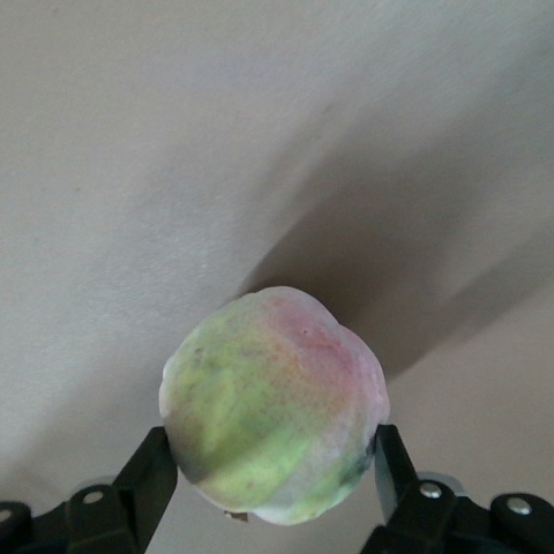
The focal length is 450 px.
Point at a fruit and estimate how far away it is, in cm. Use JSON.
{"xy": [274, 401], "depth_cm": 13.2}
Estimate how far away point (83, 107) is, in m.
0.17
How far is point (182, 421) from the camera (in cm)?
13.7
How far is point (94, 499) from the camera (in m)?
0.11
